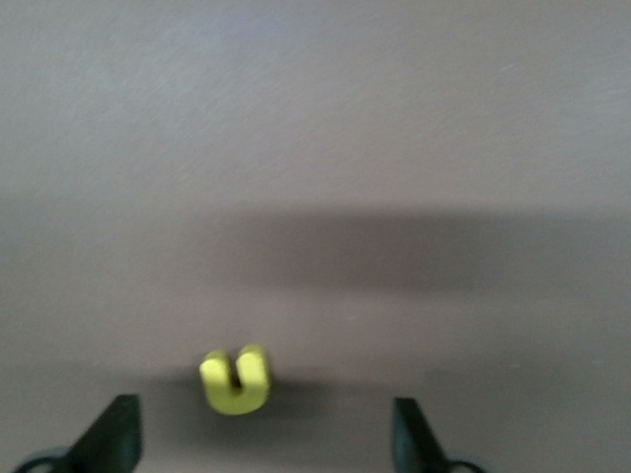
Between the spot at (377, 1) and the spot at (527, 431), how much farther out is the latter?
Roughly 2.5 cm.
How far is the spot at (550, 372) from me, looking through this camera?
Roughly 18.3 cm.
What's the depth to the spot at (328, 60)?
Roughly 16.5 cm.
